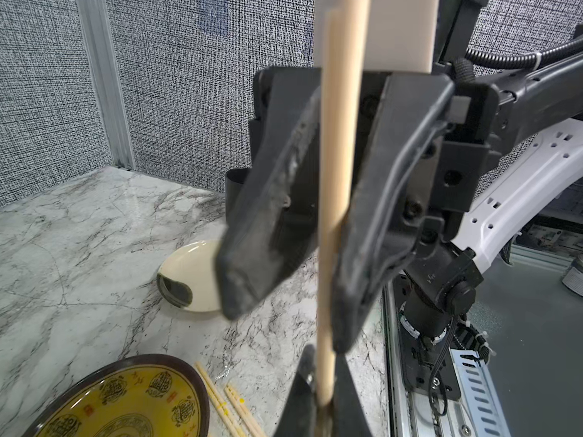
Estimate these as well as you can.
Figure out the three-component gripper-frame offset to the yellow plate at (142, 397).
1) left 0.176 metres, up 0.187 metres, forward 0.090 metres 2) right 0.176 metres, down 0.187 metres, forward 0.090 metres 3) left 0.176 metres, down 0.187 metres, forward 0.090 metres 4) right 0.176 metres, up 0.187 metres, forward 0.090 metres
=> 3
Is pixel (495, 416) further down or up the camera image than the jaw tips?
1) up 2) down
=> 2
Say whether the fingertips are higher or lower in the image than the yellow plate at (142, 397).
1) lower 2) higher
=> 2
